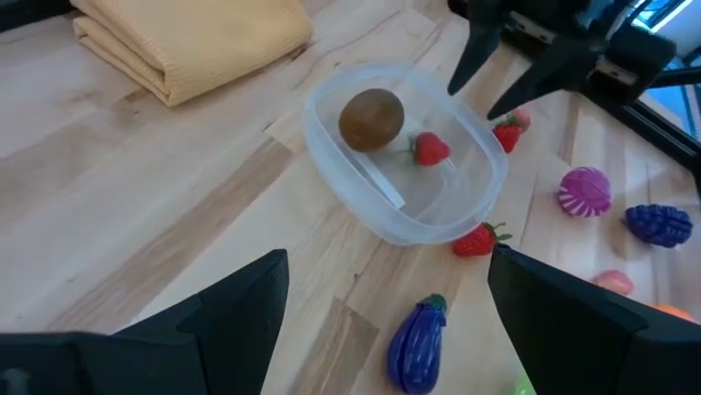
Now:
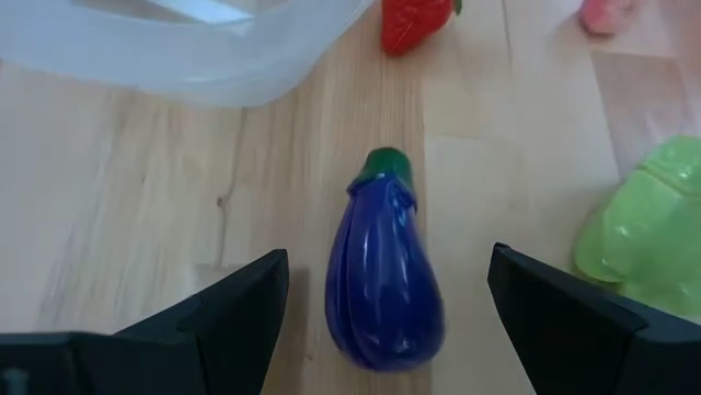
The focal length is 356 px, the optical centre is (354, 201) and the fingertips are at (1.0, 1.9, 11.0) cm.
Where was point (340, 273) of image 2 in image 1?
[402, 342]
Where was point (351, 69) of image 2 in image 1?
[433, 251]
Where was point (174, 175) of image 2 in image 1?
[341, 252]
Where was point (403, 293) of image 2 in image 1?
[425, 369]
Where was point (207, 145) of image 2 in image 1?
[359, 247]
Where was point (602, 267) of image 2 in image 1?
out of view
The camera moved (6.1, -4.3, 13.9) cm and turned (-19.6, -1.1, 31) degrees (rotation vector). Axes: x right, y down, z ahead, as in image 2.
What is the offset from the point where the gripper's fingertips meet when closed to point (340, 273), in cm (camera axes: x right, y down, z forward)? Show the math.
Match in image 1: (402, 342)
Lens distortion: small
With the camera's turn undone = (402, 342) rotated by (19.6, 1.1, -31) degrees = (437, 176)
Parallax in x = 437 - 340 = 97 px
Pixels from centre = 437 - 354 = 83 px
Depth = (focal length * move right - pixels from centre * move ahead) / parallax = (356 * 6.1 - 83 * 13.9) / 97 = (2171.6 - 1153.7) / 97 = 1017.9 / 97 = 10.5 cm
Right of the camera = (x - centre x) * depth / focal length = (340 - 354) * 10.5 / 356 = -0.4 cm
Down from the camera = (y - centre y) * depth / focal length = (273 - 201) * 10.5 / 356 = 2.1 cm
Offset = (right, down, depth) - fingertips = (-0.4, 2.1, 10.5) - (1.0, 1.9, 11.0) = (-1.4, 0.2, -0.5) cm
Is that point where the fingertips would close? yes
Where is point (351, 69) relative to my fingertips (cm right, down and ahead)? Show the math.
Match in image 1: (433, 251)
Lens distortion: small
With the camera's turn undone = (433, 251) rotated by (19.6, 1.1, -31) degrees = (424, 82)
Parallax in x = 424 - 351 = 73 px
Pixels from centre = 424 - 354 = 70 px
Depth = (focal length * move right - pixels from centre * move ahead) / parallax = (356 * 6.1 - 70 * 13.9) / 73 = (2171.6 - 973) / 73 = 1198.6 / 73 = 16.4 cm
Right of the camera = (x - centre x) * depth / focal length = (351 - 354) * 16.4 / 356 = -0.1 cm
Down from the camera = (y - centre y) * depth / focal length = (69 - 201) * 16.4 / 356 = -6.1 cm
Offset = (right, down, depth) - fingertips = (-0.1, -6.1, 16.4) - (1.0, 1.9, 11.0) = (-1.1, -8.0, 5.4) cm
Is that point where the fingertips would close? no
